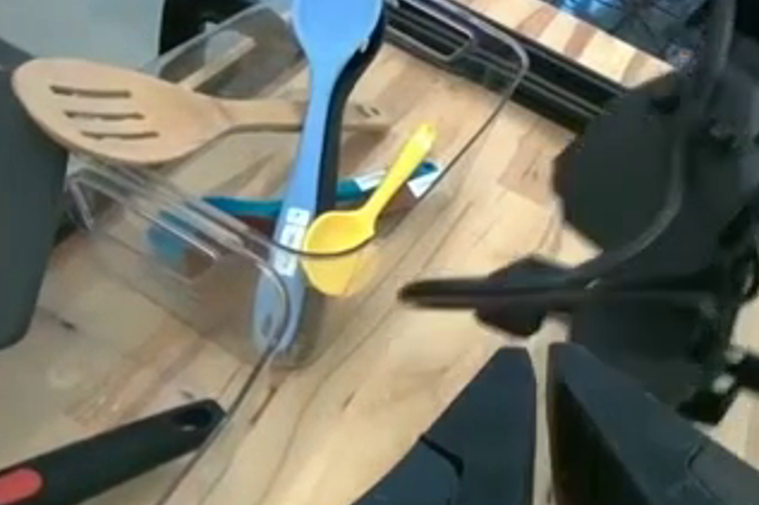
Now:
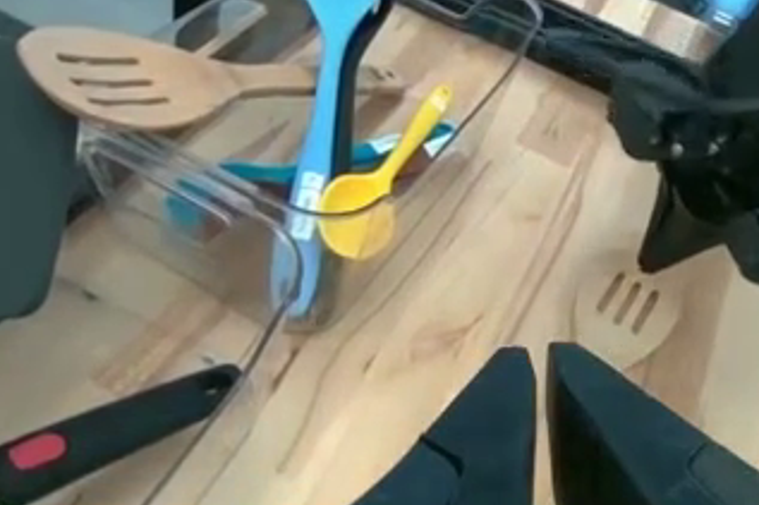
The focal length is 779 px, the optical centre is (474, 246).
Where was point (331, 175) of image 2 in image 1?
[316, 212]
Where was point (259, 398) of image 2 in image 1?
[237, 435]
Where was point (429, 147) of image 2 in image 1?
[414, 185]
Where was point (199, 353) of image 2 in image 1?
[179, 388]
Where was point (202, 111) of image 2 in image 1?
[191, 146]
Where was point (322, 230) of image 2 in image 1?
[306, 268]
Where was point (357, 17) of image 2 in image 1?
[347, 56]
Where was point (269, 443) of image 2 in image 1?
[246, 481]
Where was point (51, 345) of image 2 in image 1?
[26, 376]
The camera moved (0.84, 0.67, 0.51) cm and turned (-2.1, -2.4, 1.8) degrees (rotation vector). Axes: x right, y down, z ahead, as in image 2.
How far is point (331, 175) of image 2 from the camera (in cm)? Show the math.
In image 1: (316, 212)
Lens distortion: small
Without the rotation = (316, 212) rotated by (2.1, 2.4, -1.8) degrees = (348, 188)
Parallax in x = 348 - 331 = 17 px
Pixels from centre = 348 - 474 = -126 px
Depth = (focal length * move right - pixels from centre * move ahead) / parallax = (779 * 0.84 - (-126) * 0.51) / 17 = (654.36 - (-64.26)) / 17 = 718.62 / 17 = 42.3 cm
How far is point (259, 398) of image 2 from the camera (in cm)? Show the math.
In image 1: (237, 435)
Lens distortion: small
Without the rotation = (237, 435) rotated by (2.1, 2.4, -1.8) degrees = (279, 410)
Parallax in x = 279 - 259 = 20 px
Pixels from centre = 279 - 474 = -195 px
Depth = (focal length * move right - pixels from centre * move ahead) / parallax = (779 * 0.84 - (-195) * 0.51) / 20 = (654.36 - (-99.45)) / 20 = 753.81 / 20 = 37.7 cm
